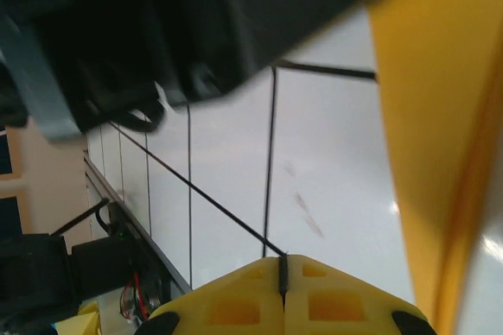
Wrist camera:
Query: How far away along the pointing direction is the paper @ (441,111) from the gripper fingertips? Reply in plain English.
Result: The remaining forward travel before the fingers are even with the paper @ (441,111) is 3.4 cm.
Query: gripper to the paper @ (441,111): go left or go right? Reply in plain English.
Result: Aligning the TCP with the paper @ (441,111) requires a shift to the right.
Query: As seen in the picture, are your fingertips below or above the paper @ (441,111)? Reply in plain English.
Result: In the picture, the fingertips are below the paper @ (441,111).
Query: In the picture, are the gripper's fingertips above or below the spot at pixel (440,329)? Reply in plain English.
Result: In the picture, the gripper's fingertips are above the spot at pixel (440,329).
